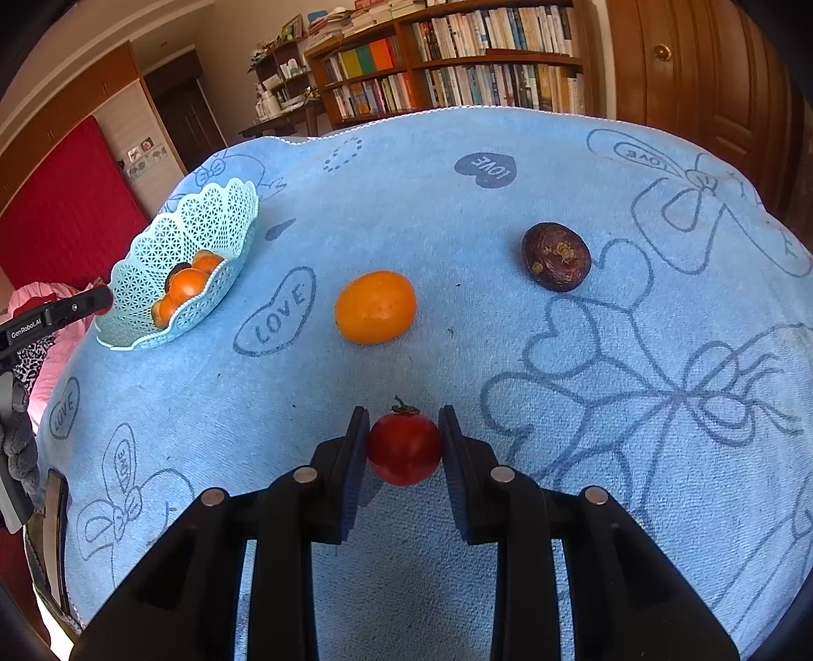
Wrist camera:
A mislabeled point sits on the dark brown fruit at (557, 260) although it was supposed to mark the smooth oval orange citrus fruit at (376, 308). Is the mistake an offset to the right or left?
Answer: Right
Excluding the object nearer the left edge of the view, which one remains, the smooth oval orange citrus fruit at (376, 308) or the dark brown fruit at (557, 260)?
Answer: The dark brown fruit
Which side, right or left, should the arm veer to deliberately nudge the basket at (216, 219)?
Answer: Left
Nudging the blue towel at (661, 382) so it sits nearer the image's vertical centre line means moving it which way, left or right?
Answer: Left
